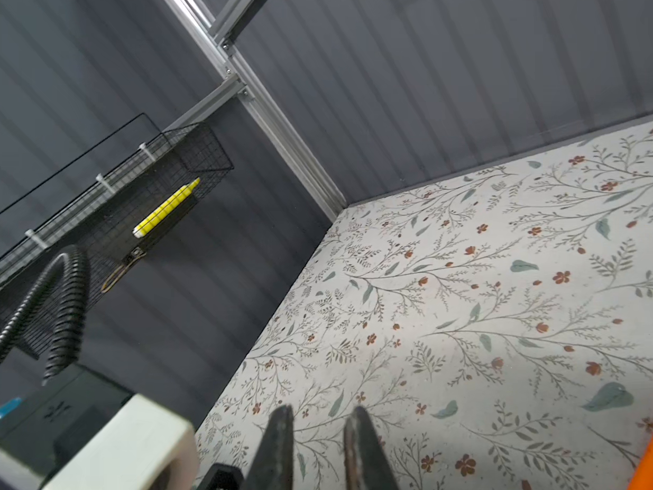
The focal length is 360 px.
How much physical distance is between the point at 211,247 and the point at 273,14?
1.445ft

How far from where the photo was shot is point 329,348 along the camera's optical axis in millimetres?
537

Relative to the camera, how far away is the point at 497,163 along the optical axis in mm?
596

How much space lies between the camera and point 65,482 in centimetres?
8.4

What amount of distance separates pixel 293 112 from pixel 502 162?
1.494ft

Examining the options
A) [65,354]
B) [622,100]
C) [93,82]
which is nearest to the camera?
[65,354]

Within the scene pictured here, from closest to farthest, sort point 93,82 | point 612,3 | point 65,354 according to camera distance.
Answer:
1. point 65,354
2. point 612,3
3. point 93,82

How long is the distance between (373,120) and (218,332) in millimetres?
502

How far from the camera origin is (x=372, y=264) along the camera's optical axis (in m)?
0.618

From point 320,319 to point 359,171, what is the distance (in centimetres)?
37.1

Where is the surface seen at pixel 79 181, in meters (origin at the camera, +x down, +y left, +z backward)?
(-0.100, 0.411, -0.580)

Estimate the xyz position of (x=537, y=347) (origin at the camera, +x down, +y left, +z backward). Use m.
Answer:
(0.090, -0.197, -0.341)

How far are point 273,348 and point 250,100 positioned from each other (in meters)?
0.513

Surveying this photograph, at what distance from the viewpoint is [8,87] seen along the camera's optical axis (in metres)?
0.533

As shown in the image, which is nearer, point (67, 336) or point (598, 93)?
point (67, 336)

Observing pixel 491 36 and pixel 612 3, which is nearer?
pixel 612 3

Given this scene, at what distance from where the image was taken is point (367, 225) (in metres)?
0.739

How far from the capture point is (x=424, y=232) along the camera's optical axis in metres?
0.587

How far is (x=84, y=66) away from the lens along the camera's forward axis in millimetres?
601

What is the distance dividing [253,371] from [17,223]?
42.1 cm

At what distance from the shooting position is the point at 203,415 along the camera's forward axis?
67.3 cm

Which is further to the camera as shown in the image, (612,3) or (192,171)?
(192,171)

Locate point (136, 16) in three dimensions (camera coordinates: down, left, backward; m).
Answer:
(-0.415, 0.370, -0.664)
